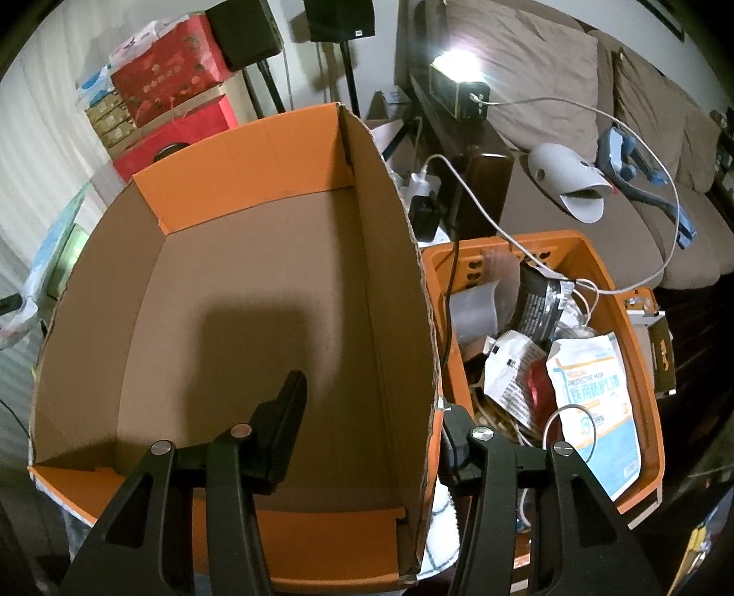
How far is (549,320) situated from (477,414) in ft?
0.382

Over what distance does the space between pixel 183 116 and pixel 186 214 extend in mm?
422

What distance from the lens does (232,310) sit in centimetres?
20.9

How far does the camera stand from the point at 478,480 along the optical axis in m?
0.061

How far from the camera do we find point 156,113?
440mm

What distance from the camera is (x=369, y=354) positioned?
0.176m

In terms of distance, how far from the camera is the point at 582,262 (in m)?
0.285

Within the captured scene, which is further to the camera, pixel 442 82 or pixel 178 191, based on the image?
pixel 442 82

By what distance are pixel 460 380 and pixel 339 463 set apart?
0.135m

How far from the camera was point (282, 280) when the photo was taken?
21.8 cm

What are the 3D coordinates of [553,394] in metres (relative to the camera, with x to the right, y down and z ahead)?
(0.161, 0.075, 0.188)

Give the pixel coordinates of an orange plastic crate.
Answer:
(647,428)

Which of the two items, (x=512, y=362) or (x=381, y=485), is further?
(x=512, y=362)

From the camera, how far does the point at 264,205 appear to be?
0.273m

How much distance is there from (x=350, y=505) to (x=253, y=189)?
283 mm

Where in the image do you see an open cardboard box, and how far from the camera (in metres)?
(257, 293), 0.214 metres

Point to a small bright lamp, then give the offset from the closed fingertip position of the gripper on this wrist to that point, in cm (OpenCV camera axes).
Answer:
[458,77], offset (15.7, -39.9, 19.2)

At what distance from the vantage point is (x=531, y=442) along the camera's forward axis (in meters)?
0.195

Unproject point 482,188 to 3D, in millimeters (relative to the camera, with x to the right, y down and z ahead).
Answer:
(176, -168, 354)

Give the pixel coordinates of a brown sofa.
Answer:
(573, 92)

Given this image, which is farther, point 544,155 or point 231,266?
point 544,155
